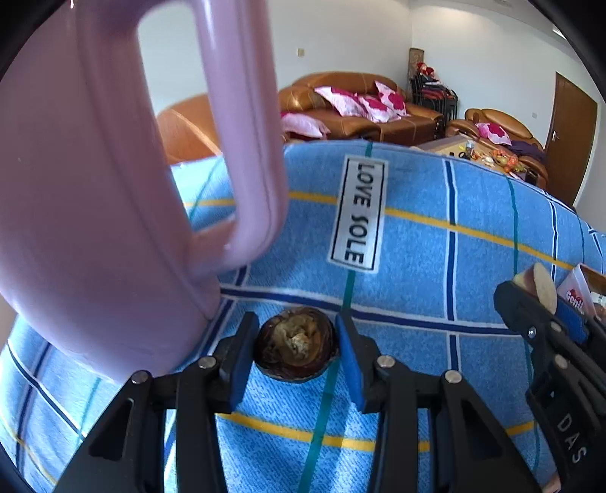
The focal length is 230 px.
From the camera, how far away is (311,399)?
95mm

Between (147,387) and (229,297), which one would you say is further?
(229,297)

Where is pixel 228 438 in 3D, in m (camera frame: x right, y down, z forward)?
(-0.032, 0.084, 0.081)

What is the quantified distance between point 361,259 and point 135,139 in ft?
0.42

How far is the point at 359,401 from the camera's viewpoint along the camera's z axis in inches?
2.48

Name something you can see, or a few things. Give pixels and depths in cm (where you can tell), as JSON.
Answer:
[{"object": "pink plastic basket", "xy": [87, 228]}, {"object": "blue plaid tablecloth", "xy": [417, 258], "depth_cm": 12.5}]

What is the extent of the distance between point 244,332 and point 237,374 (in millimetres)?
22

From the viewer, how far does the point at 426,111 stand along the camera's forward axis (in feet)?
7.39

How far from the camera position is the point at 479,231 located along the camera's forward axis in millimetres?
121

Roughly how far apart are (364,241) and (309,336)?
0.07 meters

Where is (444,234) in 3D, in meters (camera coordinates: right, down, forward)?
(0.094, -0.016, 0.125)

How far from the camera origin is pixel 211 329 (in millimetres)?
123

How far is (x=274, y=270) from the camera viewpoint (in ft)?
0.44

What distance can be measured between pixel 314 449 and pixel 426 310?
0.311ft

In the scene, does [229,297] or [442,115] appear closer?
[229,297]

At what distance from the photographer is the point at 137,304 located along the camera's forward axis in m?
0.08

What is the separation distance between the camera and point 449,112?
7.846ft

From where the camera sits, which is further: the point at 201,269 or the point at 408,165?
the point at 408,165
